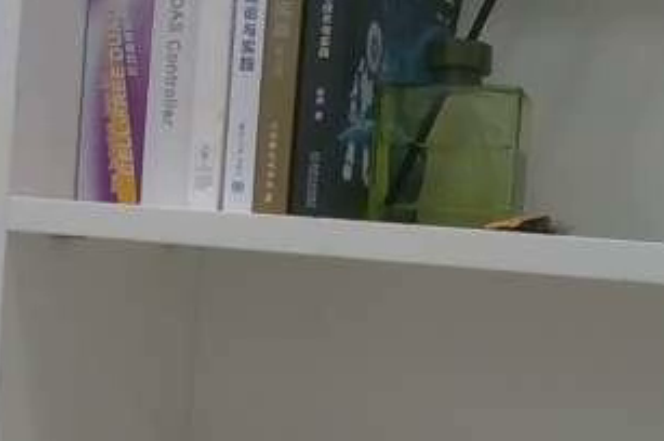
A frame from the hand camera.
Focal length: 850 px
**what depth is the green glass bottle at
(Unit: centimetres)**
Around 50.0 cm.

